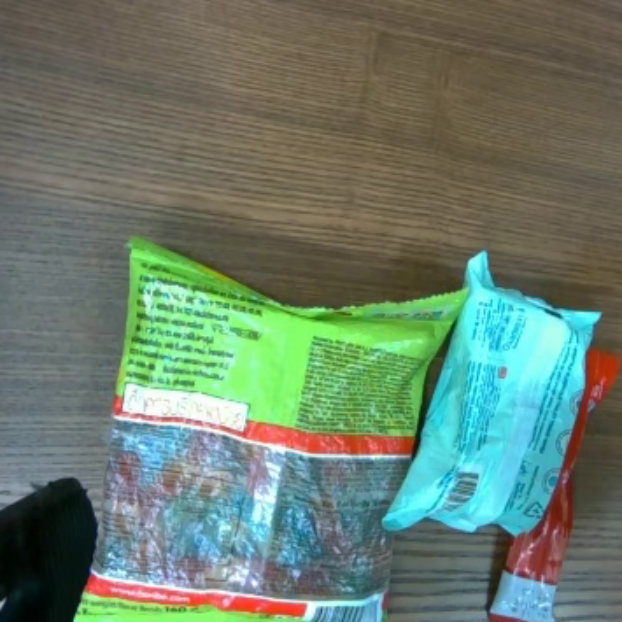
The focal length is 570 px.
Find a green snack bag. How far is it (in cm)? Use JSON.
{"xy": [267, 403], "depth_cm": 23.0}
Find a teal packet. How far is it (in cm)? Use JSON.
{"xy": [480, 480], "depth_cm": 24.8}
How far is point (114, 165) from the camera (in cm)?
23.8
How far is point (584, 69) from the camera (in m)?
0.294
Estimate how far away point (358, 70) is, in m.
0.263
